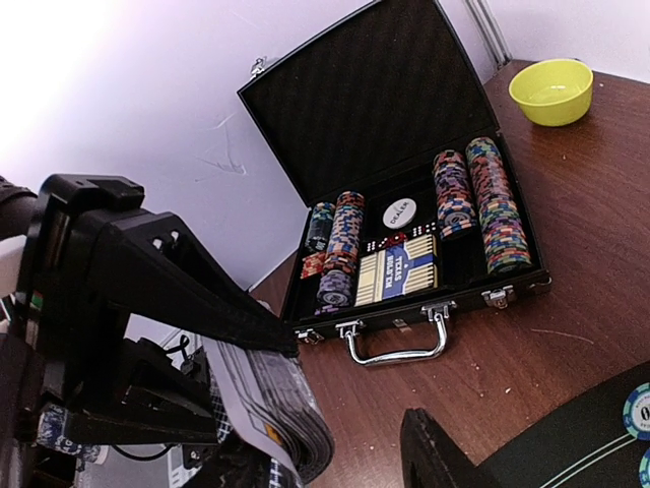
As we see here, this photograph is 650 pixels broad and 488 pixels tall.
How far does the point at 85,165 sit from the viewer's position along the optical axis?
42.8 centimetres

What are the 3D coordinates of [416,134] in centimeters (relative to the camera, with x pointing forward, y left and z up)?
(41.5, -11.1, 13.5)

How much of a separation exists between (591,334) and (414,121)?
0.315 metres

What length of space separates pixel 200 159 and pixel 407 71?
32.4 cm

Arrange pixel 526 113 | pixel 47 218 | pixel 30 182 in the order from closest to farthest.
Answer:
pixel 47 218, pixel 526 113, pixel 30 182

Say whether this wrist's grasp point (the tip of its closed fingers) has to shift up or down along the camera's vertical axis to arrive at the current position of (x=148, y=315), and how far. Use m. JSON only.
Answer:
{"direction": "up", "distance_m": 0.032}

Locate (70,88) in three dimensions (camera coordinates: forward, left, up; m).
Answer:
(0.366, 0.374, 0.219)

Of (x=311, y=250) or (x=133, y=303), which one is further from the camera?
(x=311, y=250)

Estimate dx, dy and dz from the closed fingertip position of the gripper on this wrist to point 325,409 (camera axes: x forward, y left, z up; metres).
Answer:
(0.229, 0.006, -0.115)

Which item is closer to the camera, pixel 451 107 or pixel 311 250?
pixel 451 107

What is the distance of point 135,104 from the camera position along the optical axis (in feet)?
1.371

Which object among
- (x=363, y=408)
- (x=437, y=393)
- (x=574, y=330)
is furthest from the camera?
(x=363, y=408)

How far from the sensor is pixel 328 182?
0.490 m

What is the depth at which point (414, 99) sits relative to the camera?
39.2 cm

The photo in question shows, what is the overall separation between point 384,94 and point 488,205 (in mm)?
200

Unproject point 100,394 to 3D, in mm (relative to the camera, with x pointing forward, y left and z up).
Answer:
(106, 91, -61)

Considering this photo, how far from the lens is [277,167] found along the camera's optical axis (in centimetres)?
53.7

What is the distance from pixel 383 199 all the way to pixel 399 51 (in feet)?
0.642

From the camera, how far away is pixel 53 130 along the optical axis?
382 mm

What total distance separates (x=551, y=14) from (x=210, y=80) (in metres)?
0.526

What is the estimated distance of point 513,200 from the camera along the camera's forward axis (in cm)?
29.3

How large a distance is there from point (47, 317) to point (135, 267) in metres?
0.041

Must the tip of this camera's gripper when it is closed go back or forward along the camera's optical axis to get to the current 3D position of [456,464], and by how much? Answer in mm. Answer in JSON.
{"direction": "back", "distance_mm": 32}

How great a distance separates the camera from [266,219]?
0.569 meters

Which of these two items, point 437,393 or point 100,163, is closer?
point 437,393

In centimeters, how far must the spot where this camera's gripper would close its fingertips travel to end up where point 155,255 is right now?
7.4

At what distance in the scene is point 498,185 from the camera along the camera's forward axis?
12.01 inches
